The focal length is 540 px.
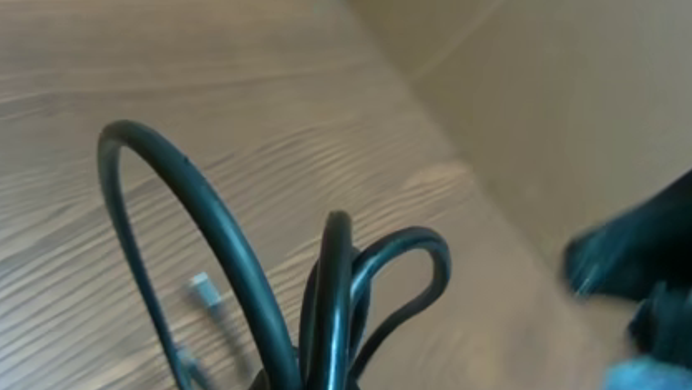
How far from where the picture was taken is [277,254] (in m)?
0.52

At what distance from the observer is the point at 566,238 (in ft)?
2.97

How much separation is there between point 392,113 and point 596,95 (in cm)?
30.5

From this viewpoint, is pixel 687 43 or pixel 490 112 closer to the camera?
pixel 687 43

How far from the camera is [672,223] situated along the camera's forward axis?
0.17 meters

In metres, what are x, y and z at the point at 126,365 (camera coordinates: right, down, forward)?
(-0.150, 0.117, 0.358)

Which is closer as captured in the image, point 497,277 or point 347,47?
point 497,277

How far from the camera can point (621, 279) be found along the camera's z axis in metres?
0.17

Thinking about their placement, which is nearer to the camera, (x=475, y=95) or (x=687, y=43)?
(x=687, y=43)

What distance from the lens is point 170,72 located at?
0.56 meters

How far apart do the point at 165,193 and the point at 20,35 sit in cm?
18.3

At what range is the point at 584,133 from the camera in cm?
85.4

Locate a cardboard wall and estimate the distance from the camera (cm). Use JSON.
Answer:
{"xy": [579, 58], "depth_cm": 83.1}

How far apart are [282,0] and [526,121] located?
432mm

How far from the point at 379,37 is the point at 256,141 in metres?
0.48

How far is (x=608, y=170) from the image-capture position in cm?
85.1

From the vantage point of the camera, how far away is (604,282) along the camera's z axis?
169 millimetres

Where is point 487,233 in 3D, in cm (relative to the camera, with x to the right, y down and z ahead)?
(21.9, 6.0, 85.7)
